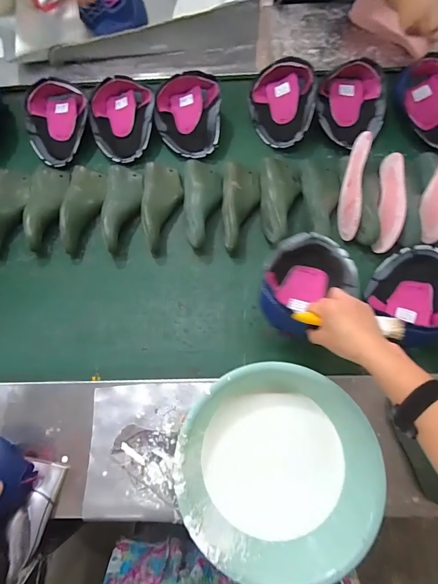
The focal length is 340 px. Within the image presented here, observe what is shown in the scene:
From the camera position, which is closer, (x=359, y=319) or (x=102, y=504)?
(x=359, y=319)

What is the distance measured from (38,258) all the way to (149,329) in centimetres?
32.1

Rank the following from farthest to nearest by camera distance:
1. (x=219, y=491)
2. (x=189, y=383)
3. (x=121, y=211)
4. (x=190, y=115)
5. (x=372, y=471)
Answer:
(x=190, y=115)
(x=121, y=211)
(x=189, y=383)
(x=219, y=491)
(x=372, y=471)

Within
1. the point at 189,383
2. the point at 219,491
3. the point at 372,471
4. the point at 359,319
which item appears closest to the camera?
the point at 359,319

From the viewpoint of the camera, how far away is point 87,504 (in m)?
0.60

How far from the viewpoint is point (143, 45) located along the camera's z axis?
34.48 inches

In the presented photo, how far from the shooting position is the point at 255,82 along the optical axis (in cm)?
84.0

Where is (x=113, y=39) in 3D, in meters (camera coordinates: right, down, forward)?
(-0.263, -0.630, 0.850)

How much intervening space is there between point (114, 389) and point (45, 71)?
0.87 m

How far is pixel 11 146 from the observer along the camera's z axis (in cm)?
89.2

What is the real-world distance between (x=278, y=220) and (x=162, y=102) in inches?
17.48

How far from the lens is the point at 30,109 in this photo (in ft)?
2.75

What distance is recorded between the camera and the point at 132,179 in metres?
0.77

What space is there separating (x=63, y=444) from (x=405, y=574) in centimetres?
125.3

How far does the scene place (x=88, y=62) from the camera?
0.91 m

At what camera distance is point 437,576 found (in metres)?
1.09

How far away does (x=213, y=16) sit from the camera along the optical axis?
2.727 ft

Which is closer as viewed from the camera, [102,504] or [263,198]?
[102,504]

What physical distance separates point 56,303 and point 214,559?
1.933 feet

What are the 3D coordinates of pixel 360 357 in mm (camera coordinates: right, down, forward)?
(179, 83, 424)

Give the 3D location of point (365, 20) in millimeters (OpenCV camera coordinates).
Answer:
(364, -673, 848)

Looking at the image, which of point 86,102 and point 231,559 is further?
point 86,102

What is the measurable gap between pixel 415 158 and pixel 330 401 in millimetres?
626
